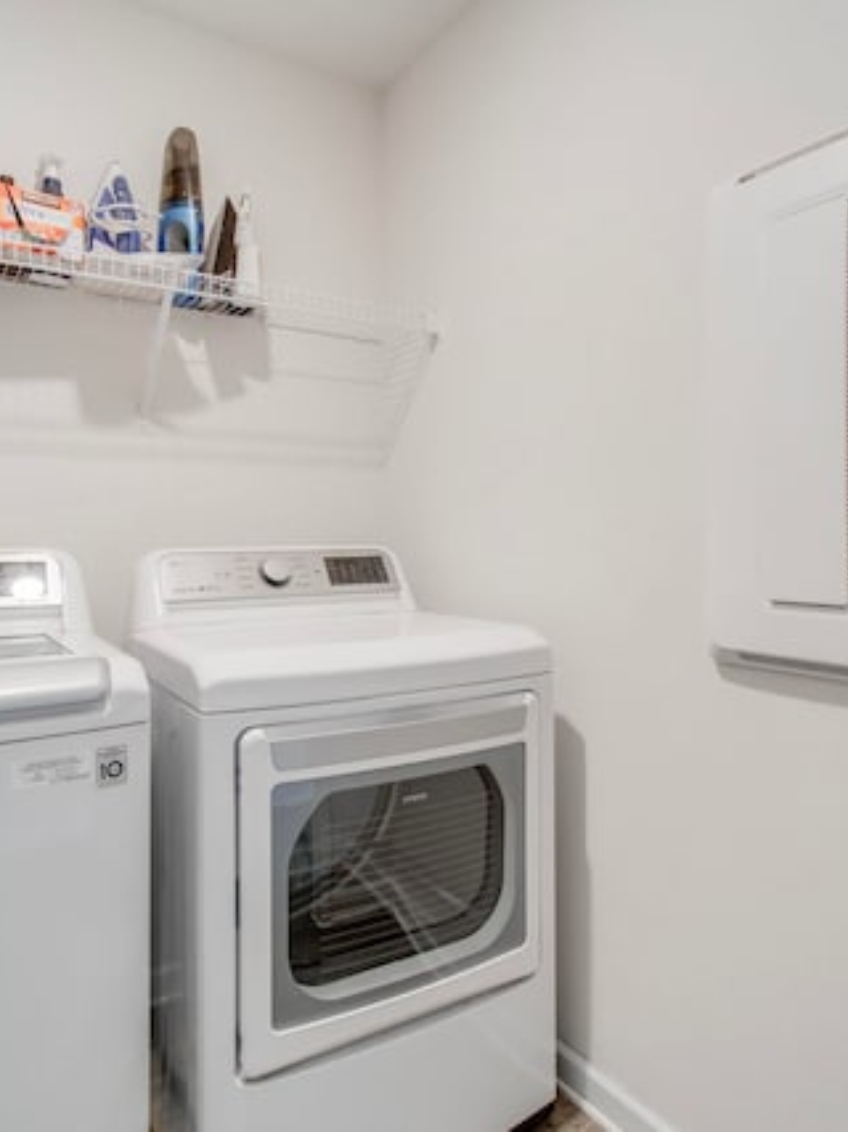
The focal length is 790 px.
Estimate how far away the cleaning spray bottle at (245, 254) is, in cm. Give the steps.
Edges: (247, 192), (247, 312)
Actual size ≈ 29.2 cm
Size in pixels = 312 - 192 = 120 px
Distance = focal length * actual size / size in pixels = 790 * 29.2 / 120 = 192.2 cm
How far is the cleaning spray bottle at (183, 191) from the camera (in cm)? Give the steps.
Edges: (188, 127), (179, 255)
Actual size ≈ 29.7 cm
Size in pixels = sqrt((188 - 179)^2 + (255 - 127)^2) = 128 px
Distance = focal length * actual size / size in pixels = 790 * 29.7 / 128 = 183.3 cm
